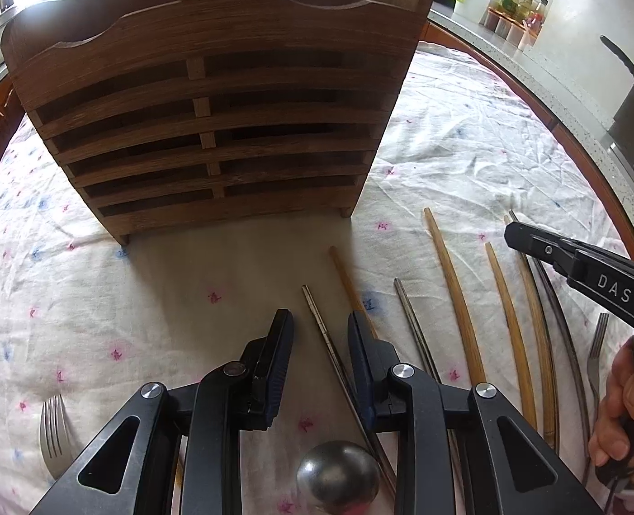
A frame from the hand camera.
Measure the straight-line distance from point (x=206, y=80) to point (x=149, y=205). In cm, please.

7 centimeters

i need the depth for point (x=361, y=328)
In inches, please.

4 inches

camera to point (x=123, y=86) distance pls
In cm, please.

6 centimeters

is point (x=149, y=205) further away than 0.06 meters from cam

Yes

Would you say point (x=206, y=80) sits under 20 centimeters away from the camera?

Yes

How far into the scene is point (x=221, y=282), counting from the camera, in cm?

13 centimeters

